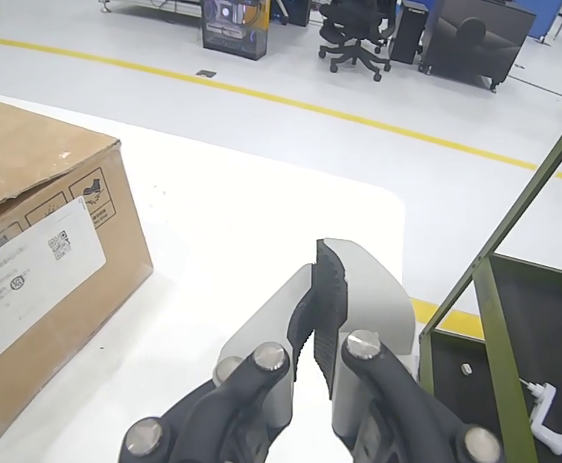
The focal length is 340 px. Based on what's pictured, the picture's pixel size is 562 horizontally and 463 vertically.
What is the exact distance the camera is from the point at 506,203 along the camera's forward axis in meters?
1.77

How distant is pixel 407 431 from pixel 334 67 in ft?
10.10

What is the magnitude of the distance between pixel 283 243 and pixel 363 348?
0.39 m

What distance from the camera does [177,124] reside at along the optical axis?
6.472 feet

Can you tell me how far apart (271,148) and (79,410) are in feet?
5.58

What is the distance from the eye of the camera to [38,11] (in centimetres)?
316.8

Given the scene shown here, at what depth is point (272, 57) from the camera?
2910mm

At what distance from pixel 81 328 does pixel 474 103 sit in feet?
10.66

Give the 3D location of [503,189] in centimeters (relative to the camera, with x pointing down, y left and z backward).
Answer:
(-25.0, -127.8, -186.9)

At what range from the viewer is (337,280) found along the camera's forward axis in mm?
112

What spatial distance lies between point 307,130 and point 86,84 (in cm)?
133.4

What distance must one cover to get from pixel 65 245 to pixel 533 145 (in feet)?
9.72

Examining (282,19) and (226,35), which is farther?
(282,19)

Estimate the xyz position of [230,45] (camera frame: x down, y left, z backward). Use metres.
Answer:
(-1.424, 0.396, -2.827)

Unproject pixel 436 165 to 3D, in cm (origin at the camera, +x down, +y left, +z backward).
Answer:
(-39.1, -90.6, -197.1)

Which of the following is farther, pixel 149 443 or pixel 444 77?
pixel 444 77

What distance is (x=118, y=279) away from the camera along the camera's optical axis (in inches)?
14.27

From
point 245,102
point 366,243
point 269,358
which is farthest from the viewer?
point 245,102

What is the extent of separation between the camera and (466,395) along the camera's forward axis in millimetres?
799

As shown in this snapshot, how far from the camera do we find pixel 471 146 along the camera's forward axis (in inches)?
86.97

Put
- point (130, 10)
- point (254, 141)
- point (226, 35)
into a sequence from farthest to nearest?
point (130, 10) > point (226, 35) > point (254, 141)

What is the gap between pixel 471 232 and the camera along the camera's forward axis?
5.078 ft

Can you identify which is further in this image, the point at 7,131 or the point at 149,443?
the point at 7,131
